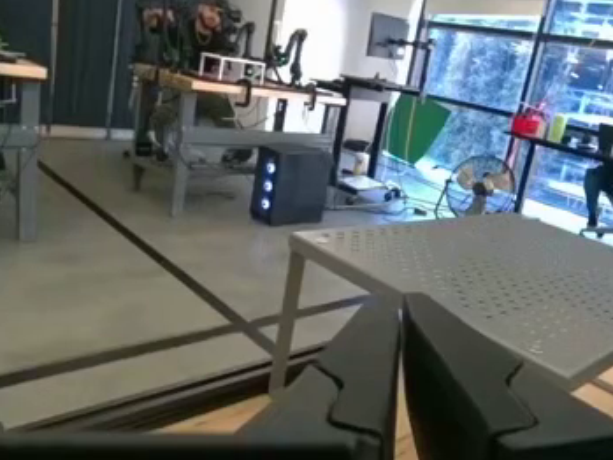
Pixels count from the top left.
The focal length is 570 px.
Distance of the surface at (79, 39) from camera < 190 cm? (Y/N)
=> N
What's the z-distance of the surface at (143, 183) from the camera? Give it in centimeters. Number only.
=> 427.6
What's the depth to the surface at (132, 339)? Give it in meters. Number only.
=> 2.189
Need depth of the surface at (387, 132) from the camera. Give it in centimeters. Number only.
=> 492.2
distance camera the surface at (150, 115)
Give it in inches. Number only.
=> 158.5
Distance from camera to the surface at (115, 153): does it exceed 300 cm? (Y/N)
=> Y
